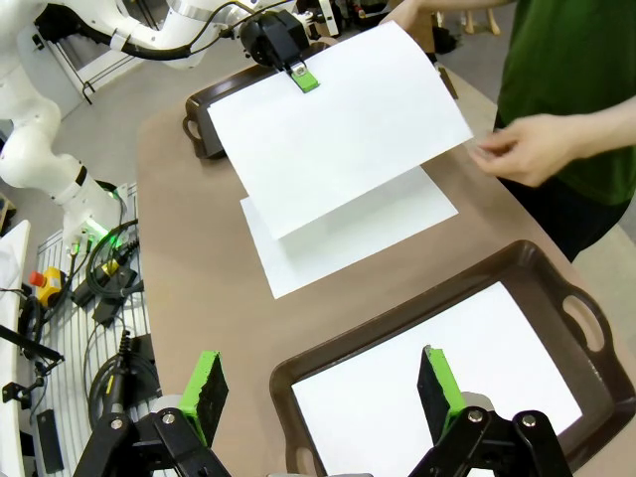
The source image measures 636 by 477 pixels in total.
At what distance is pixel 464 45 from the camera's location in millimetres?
2258

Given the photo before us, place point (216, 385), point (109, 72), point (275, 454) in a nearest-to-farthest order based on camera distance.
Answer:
point (216, 385)
point (275, 454)
point (109, 72)

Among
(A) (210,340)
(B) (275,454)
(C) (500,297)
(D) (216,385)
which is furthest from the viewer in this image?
(A) (210,340)

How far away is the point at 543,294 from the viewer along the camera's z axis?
39.6cm

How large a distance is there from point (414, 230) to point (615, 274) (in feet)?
4.411

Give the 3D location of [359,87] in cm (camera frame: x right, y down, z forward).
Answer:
(5.2, -21.1, 42.8)

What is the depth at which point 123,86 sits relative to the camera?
3479 millimetres

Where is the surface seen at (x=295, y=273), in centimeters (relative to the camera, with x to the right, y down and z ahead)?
(-3.3, 3.3, 50.2)

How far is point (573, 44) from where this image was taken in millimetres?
351

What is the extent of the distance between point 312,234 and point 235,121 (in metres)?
0.199

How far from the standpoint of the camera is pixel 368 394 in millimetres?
388

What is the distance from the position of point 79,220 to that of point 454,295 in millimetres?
868

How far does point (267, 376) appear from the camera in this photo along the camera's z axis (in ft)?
1.419

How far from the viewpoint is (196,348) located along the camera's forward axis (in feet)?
1.554

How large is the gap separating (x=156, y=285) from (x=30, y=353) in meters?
0.563

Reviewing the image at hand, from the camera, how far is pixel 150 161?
0.748 metres

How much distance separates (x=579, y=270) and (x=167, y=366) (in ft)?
5.023

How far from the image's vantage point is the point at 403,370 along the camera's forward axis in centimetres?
39.3

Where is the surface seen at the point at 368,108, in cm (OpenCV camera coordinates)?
(6.3, -18.1, 42.8)

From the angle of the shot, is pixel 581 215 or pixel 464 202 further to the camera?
pixel 581 215

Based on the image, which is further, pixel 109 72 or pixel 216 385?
pixel 109 72

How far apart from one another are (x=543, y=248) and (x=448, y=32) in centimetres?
251.4

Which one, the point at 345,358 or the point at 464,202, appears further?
the point at 464,202
